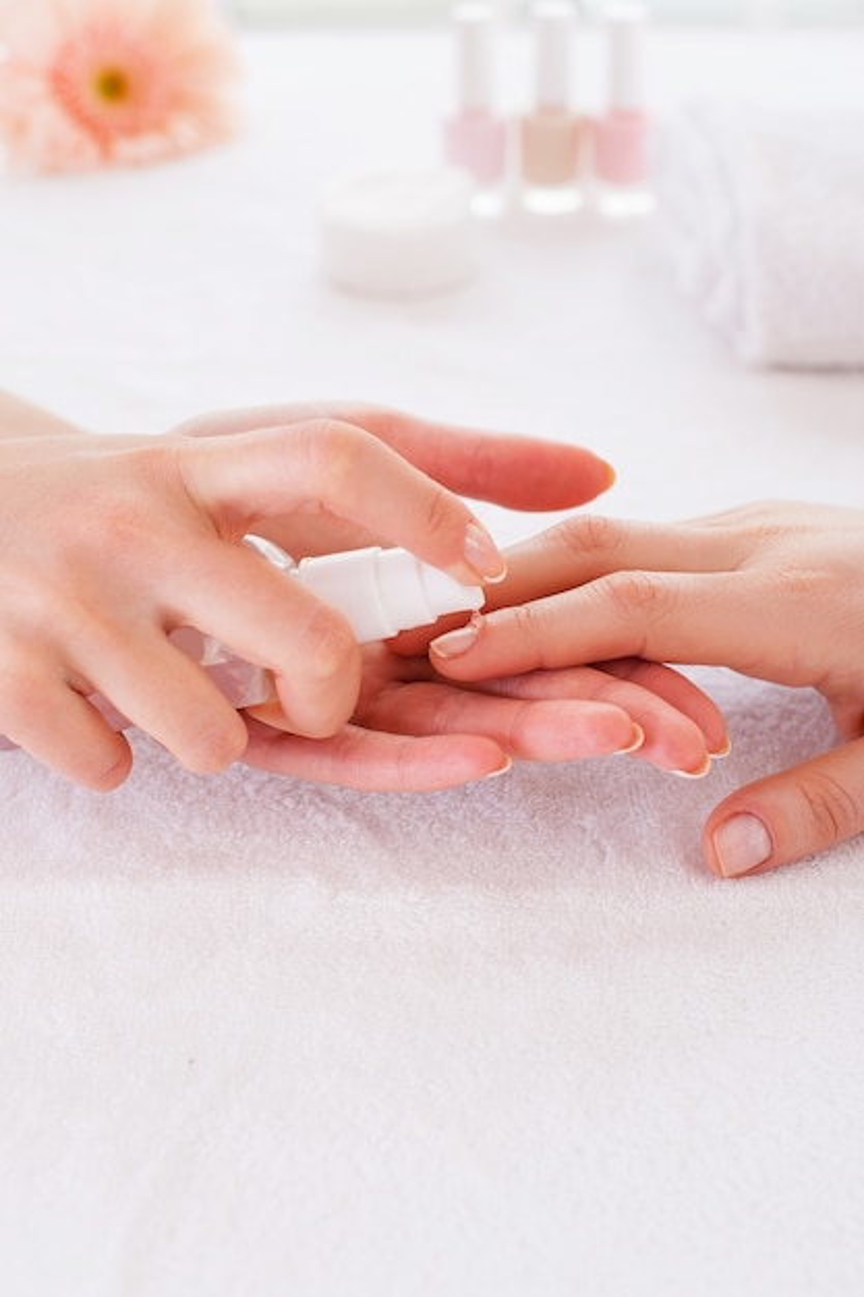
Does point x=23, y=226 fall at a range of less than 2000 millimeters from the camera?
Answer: Yes.
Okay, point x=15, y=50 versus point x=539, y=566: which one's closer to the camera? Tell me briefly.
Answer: Point x=539, y=566 is in front.
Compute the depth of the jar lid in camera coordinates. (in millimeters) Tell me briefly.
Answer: The camera is 1016 millimeters from the jar lid.
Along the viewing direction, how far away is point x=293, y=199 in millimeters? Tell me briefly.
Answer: Its depth is about 1138 millimeters.
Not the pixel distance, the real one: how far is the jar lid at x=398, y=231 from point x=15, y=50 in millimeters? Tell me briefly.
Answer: I'd say 223 millimeters.
